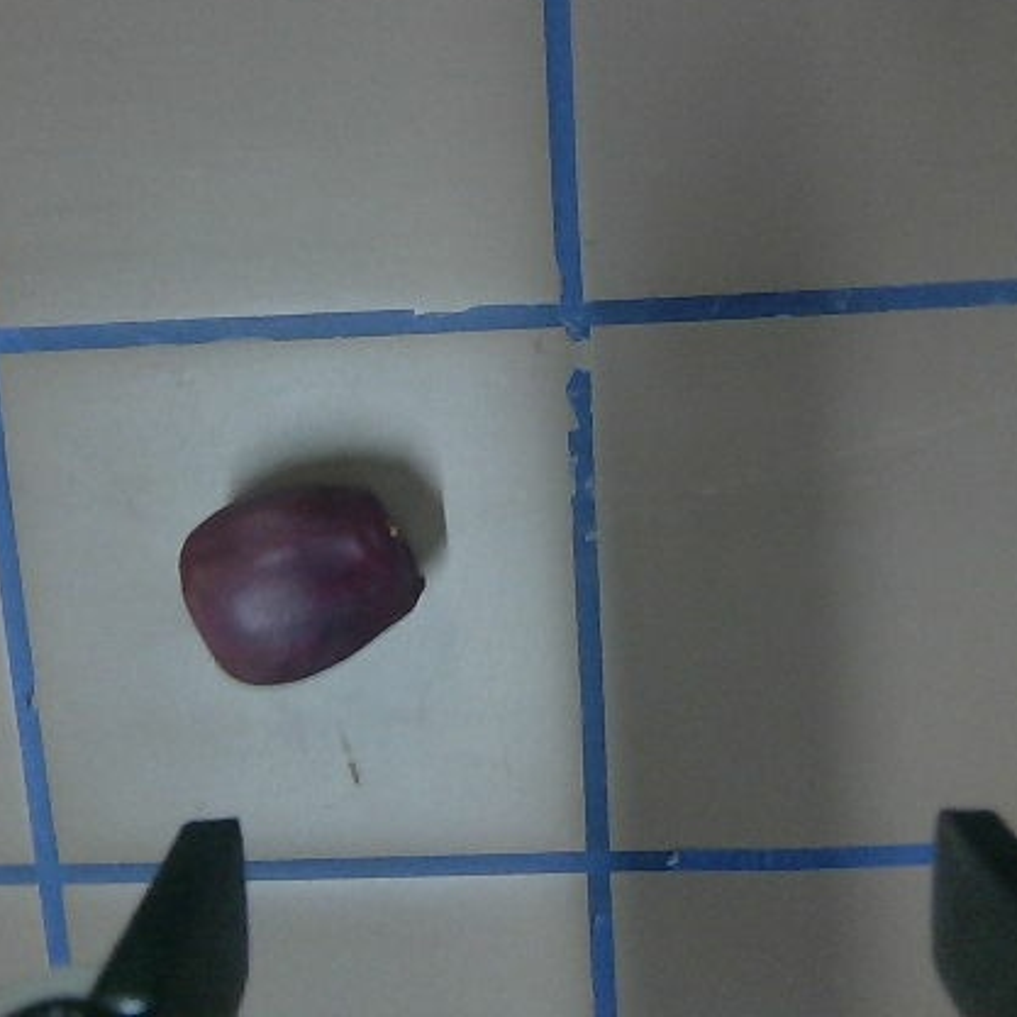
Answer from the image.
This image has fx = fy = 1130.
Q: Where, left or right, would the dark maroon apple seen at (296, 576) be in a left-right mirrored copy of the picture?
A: Right
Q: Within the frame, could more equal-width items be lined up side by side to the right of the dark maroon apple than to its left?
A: Yes
